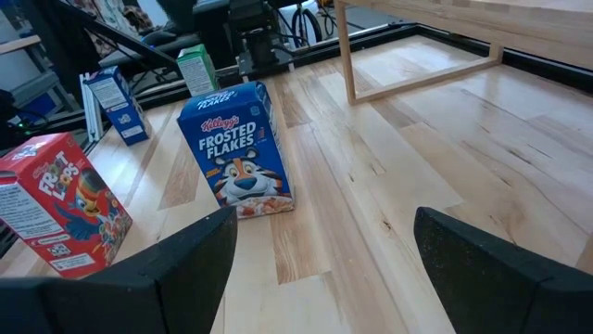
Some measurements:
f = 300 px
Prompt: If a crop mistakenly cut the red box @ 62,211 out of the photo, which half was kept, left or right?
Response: Right

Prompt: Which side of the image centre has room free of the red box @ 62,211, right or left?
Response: Right

